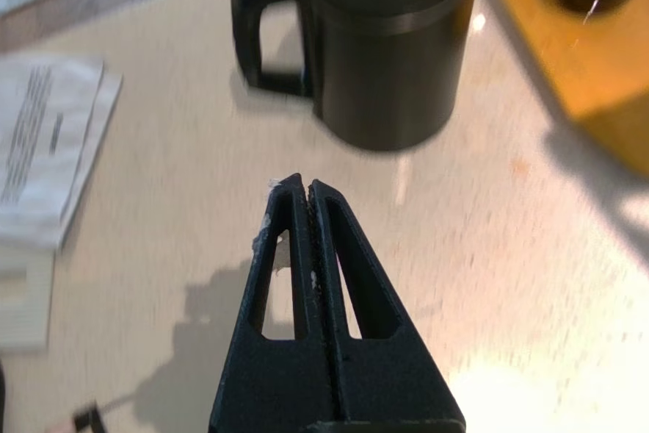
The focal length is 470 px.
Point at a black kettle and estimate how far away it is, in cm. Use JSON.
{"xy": [378, 39], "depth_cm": 30.8}
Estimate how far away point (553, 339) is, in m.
0.371
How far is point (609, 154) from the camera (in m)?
0.407
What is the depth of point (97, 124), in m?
0.540
